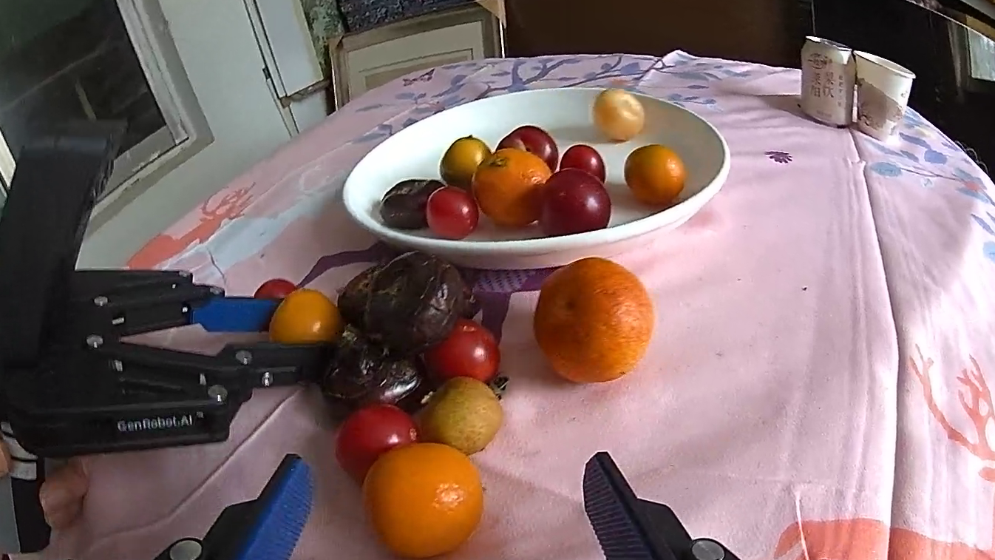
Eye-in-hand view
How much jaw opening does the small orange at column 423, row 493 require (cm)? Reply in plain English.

The real-world width of the small orange at column 423, row 493 is close to 3.4 centimetres.

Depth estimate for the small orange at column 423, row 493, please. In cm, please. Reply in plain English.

The small orange at column 423, row 493 appears at a camera distance of 12.5 centimetres.

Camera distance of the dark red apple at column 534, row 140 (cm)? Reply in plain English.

Relative to the camera, the dark red apple at column 534, row 140 sits at a depth of 25.8 centimetres.

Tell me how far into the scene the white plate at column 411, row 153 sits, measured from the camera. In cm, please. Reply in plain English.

In camera coordinates, the white plate at column 411, row 153 has a depth of 34.3 centimetres.

